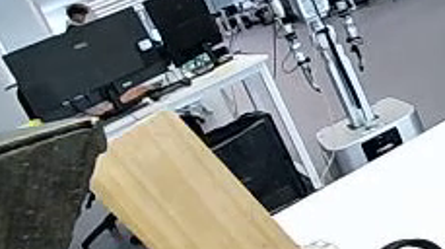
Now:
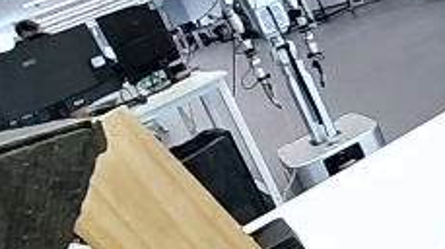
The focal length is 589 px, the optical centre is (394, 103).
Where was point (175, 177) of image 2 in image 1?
[218, 173]
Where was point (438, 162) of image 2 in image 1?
out of view
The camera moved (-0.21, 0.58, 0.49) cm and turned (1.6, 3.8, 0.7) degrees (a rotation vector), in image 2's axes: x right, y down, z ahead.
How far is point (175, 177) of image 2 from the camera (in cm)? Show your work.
Same point in image 1: (218, 173)
Lens distortion: small
Corrected for the turn = (218, 173) rotated by (-1.6, -3.8, -0.7) degrees = (175, 194)
Disparity in y = 194 - 177 = 17 px
Pixels from centre = 194 - 103 = 91 px
Depth = (focal length * move down - pixels from centre * move ahead) / disparity = (589 * 0.58 - 91 * 0.49) / 17 = (341.62 - 44.59) / 17 = 297.03 / 17 = 17.5 cm
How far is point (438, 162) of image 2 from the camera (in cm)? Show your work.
Same point in image 1: out of view, so can't triangulate
Depth by eye: about 67.1 cm
